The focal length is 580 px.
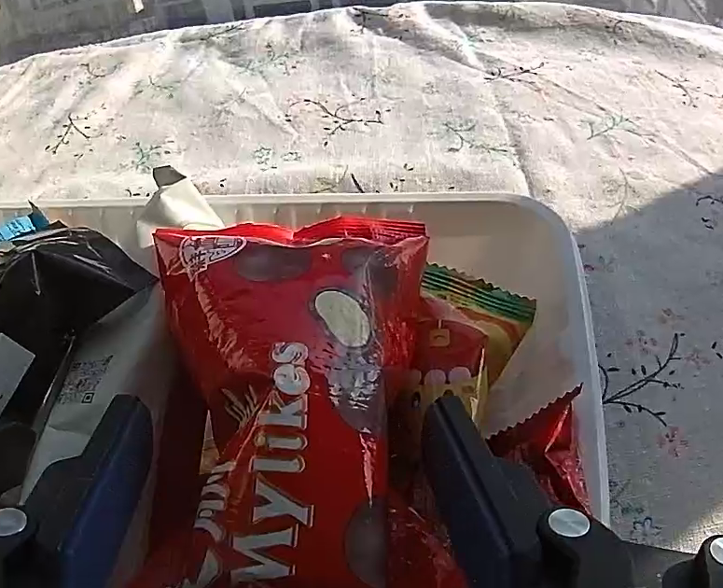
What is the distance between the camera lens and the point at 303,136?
278 millimetres

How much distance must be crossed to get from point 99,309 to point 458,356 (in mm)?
94

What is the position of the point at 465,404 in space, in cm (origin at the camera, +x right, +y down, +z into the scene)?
(2.5, 2.6, 13.2)

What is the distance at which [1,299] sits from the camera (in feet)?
0.416

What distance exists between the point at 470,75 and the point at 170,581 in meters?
0.290

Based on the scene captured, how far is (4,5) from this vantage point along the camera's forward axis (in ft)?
1.423

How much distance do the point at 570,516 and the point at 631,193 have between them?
0.611 feet

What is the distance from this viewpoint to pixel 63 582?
0.062m

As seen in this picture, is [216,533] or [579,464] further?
[579,464]

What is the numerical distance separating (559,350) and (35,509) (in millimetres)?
128

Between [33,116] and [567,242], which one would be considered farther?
[33,116]

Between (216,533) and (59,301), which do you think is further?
(59,301)

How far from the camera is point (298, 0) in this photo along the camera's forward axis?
0.426m

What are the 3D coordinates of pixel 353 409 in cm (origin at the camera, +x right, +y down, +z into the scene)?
(-0.1, 2.1, 10.6)

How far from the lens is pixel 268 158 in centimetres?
26.8

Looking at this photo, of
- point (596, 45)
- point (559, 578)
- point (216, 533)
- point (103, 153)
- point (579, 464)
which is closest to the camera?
point (559, 578)

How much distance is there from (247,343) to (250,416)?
0.018 metres

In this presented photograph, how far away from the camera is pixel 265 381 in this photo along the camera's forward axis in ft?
0.350

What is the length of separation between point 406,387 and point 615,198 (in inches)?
5.81

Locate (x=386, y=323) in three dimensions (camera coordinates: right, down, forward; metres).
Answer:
(0.006, 0.006, 0.129)

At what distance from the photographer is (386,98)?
296 mm

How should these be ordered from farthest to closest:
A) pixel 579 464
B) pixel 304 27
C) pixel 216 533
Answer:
pixel 304 27 → pixel 579 464 → pixel 216 533

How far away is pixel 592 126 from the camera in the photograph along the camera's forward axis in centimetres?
26.2
